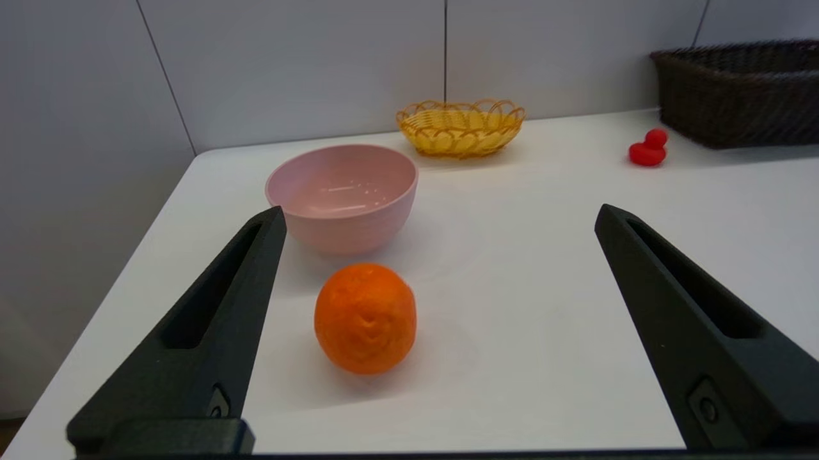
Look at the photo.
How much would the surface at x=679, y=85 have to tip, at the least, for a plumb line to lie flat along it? Around 14 degrees.
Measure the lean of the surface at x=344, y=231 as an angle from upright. Around 15 degrees.
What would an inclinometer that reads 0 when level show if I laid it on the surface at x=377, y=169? Around 66 degrees.
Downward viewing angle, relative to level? Around 36 degrees.
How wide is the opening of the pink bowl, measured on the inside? Around 146 millimeters.
